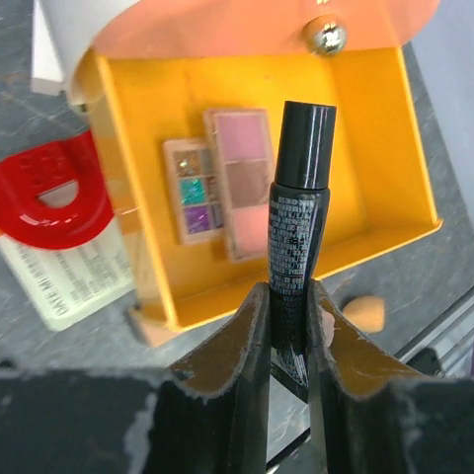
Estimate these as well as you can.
Let's figure out how wide the smaller multicolour palette at pixel (193, 183) is. Measure in cm. Roughly is fine.
about 3 centimetres

Checking: how far is the smaller multicolour palette at pixel (193, 183) from the yellow drawer at pixel (149, 96)? Measure in cm. Roughly is fine.
about 6 centimetres

How long is the smaller multicolour palette at pixel (193, 183), measured along its longest visible side? Measure in cm. Roughly is fine.
about 7 centimetres

